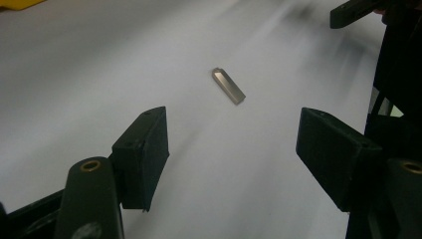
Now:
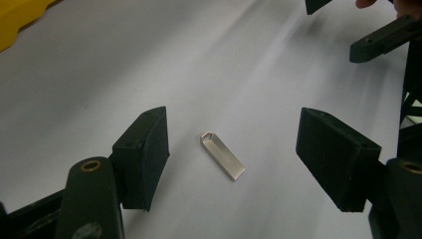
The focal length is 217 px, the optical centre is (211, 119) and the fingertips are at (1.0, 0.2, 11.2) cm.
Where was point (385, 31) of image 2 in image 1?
[356, 2]
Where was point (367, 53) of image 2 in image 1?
[343, 19]
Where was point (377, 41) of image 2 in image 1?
[350, 7]
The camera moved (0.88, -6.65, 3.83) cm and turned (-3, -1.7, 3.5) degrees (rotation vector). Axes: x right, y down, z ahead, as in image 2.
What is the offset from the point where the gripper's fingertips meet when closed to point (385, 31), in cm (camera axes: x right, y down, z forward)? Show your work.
Same point in image 1: (356, 2)
Lens distortion: small
With the camera's turn undone = (356, 2) rotated by (3, 1.7, -3.5) degrees = (362, -25)
Disparity in y = -25 - 31 = -56 px
Pixels from centre = -25 - 119 = -144 px
Depth = (focal length · move down - pixels from centre · move ahead) / disparity = (217 · (-6.65) - (-144) · 3.83) / (-56) = (-1443.05 - (-551.52)) / (-56) = -891.53 / (-56) = 15.9 cm
Right of the camera ≈ 12.9 cm
Down from the camera ≈ -6.6 cm
Offset = (right, down, depth) - fingertips = (12.9, -6.6, 15.9) - (1.0, 0.2, 11.2) = (11.9, -6.8, 4.7) cm
Between the fingers? no
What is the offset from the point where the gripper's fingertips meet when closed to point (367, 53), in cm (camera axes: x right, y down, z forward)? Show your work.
Same point in image 1: (343, 19)
Lens distortion: small
With the camera's turn undone = (343, 19) rotated by (3, 1.7, -3.5) degrees = (349, -6)
Disparity in y = -6 - 53 = -59 px
Pixels from centre = -6 - 119 = -125 px
Depth = (focal length · move down - pixels from centre · move ahead) / disparity = (217 · (-6.65) - (-125) · 3.83) / (-59) = (-1443.05 - (-478.75)) / (-59) = -964.3 / (-59) = 16.3 cm
Right of the camera ≈ 11.9 cm
Down from the camera ≈ -5.1 cm
Offset = (right, down, depth) - fingertips = (11.9, -5.1, 16.3) - (1.0, 0.2, 11.2) = (10.9, -5.3, 5.1) cm
Between the fingers? no
